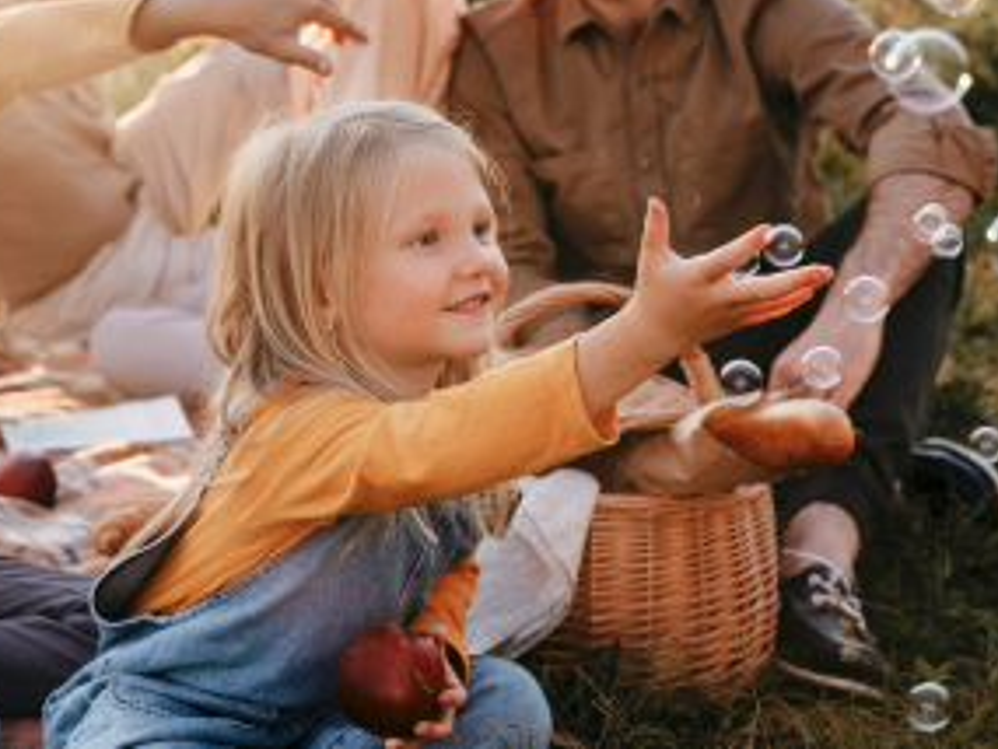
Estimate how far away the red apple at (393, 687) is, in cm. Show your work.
Edge pixels: (389, 622), (389, 739)
Real span ≈ 12.9 cm
Apparent span = 739 - 622 = 117 px
Focal length ≈ 1590 px
Distance = focal length · real span / apparent span = 1590 · 12.9 / 117 = 175.3 cm
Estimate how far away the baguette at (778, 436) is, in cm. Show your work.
Edge pixels: (708, 434), (853, 426)
Real span ≈ 20.0 cm
Apparent span = √((853 - 708)² + (434 - 426)²) = 145 px
Distance = focal length · real span / apparent span = 1590 · 20.0 / 145 = 219.3 cm
